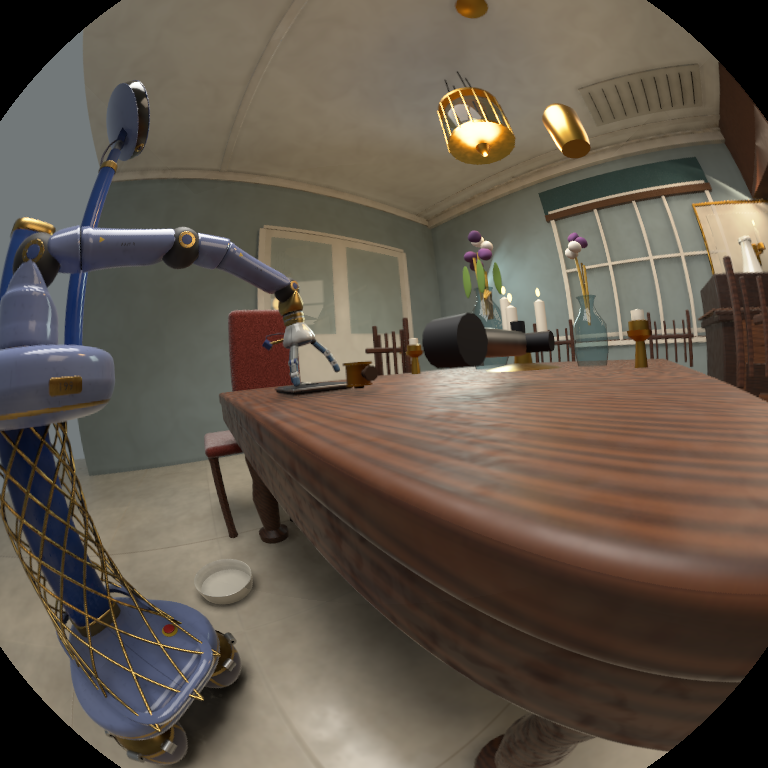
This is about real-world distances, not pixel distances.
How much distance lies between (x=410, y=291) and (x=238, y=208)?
2.90 meters

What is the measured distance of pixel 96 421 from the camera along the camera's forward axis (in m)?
1.81

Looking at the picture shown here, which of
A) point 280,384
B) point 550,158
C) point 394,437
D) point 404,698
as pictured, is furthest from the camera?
point 550,158

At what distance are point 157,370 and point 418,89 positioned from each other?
154.54 inches

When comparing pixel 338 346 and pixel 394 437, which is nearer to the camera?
pixel 394 437

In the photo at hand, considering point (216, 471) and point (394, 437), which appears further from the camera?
point (216, 471)

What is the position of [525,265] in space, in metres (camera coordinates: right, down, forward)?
(2.034, -1.703, 3.431)

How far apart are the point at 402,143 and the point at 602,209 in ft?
8.79

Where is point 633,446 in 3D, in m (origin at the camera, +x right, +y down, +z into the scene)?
(0.157, 0.039, 0.124)

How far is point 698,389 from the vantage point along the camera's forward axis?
228 millimetres

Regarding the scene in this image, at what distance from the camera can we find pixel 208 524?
52.03 inches

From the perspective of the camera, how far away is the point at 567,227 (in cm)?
279.0

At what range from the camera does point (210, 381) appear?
2.65 meters

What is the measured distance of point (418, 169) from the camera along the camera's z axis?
3099mm

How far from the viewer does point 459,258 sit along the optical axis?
434.7 cm

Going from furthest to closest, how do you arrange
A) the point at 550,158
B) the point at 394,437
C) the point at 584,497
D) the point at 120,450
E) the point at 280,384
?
the point at 550,158 > the point at 120,450 > the point at 280,384 > the point at 394,437 > the point at 584,497

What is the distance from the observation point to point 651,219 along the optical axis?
182.4 cm

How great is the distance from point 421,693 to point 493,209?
5.11 m

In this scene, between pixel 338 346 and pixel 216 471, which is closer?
pixel 216 471

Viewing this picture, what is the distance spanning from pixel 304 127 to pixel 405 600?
365.4 cm

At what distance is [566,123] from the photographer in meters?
0.60

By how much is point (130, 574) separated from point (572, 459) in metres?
1.67

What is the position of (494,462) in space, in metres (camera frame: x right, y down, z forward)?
(0.063, 0.045, 0.148)
